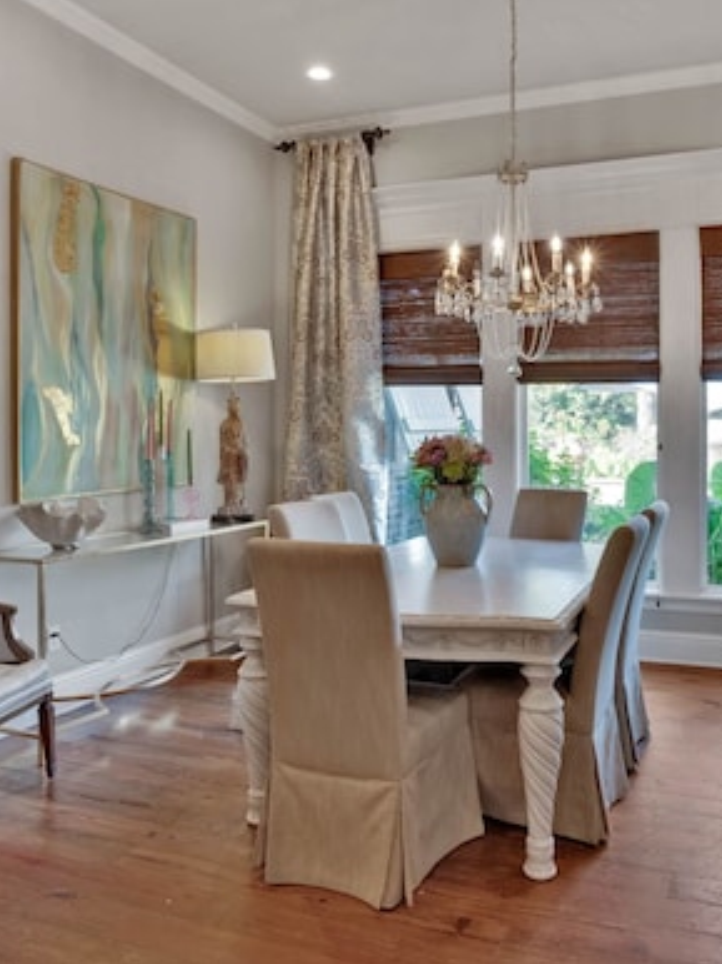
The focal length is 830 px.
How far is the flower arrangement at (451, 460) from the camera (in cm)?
308.0
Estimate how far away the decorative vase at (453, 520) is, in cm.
310.4
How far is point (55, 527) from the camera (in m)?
3.33
